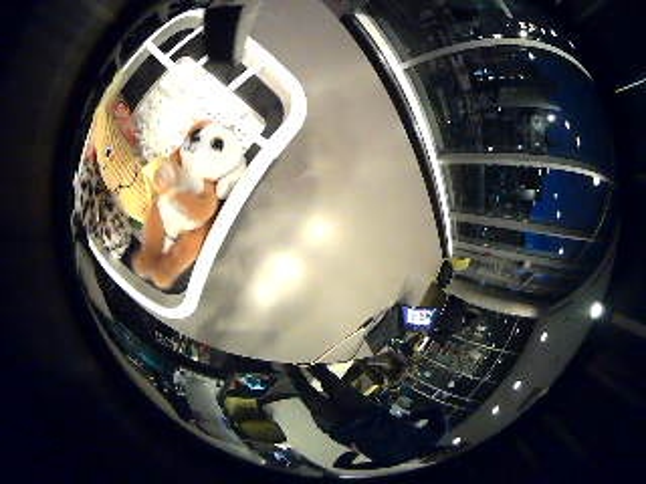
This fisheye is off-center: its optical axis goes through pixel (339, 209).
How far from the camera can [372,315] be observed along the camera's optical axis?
564 millimetres

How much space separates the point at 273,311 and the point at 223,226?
294 mm

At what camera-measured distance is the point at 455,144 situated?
2.217 m

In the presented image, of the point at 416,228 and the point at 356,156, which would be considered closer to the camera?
the point at 356,156

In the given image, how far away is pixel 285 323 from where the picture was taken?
319mm

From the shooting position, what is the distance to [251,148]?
0.207m

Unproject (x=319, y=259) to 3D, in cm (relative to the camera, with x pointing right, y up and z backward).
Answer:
(-5.6, -14.7, -37.2)

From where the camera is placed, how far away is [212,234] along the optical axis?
0.427 ft

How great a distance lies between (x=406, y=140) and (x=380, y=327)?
0.885m

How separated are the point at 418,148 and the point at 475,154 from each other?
28.98 inches

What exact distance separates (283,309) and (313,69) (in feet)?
1.990

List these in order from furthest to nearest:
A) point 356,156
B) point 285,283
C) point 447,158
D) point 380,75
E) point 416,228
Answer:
point 447,158
point 380,75
point 416,228
point 356,156
point 285,283

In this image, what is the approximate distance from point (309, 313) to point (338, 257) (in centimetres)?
18.9

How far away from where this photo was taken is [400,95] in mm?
1218

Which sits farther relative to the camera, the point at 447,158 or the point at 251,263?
the point at 447,158

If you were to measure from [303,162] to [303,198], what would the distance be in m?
0.080

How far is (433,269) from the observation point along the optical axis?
40.63 inches

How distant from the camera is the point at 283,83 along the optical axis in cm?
15.3

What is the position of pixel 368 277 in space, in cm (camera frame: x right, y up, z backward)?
(9.7, -27.2, -50.6)

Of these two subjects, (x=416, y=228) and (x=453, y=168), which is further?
(x=453, y=168)

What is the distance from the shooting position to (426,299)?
117.5cm

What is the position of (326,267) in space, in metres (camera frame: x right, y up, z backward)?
(-0.042, -0.175, -0.387)

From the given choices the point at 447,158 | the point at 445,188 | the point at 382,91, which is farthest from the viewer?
the point at 445,188
